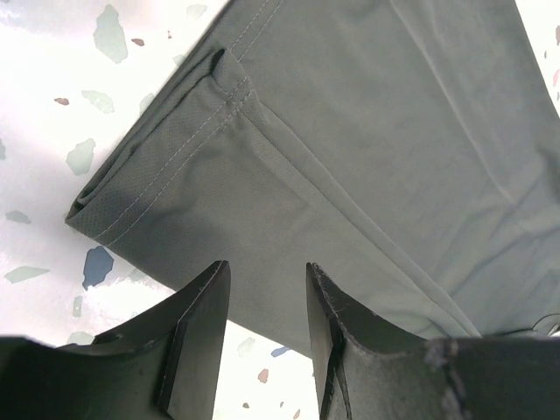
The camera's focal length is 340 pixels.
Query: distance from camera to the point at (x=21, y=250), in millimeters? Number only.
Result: 144
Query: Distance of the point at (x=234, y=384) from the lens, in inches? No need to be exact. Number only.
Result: 8
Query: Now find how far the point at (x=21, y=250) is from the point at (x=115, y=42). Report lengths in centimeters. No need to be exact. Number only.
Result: 10
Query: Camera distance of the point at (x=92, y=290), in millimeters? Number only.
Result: 162
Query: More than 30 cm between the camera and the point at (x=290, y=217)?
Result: no
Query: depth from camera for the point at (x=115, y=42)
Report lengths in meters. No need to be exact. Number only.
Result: 0.15
